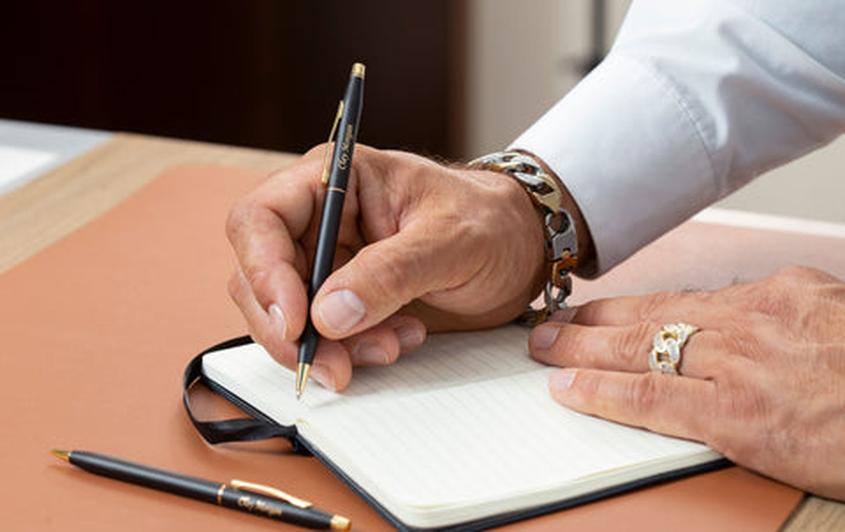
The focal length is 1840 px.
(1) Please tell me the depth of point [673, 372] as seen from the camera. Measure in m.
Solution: Roughly 0.709 meters from the viewpoint.
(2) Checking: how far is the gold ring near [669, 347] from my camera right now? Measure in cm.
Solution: Looks like 71.2 centimeters.
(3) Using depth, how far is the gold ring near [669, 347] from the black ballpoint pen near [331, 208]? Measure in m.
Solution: About 0.145 meters.
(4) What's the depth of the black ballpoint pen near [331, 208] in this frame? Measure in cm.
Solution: 73.8 centimeters or so.
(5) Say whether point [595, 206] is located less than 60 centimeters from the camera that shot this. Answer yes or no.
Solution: No
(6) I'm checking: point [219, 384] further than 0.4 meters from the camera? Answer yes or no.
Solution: Yes
